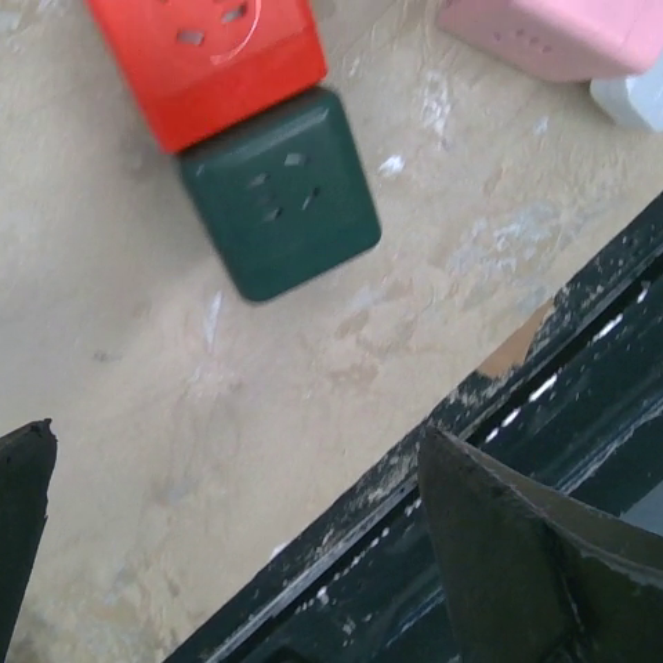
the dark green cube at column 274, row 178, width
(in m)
0.054 m

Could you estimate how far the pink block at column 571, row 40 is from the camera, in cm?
19.7 cm

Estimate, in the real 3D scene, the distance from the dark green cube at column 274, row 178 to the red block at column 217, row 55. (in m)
0.039 m

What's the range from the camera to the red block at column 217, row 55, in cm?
17.1 cm

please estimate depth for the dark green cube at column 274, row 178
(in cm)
18.6 cm

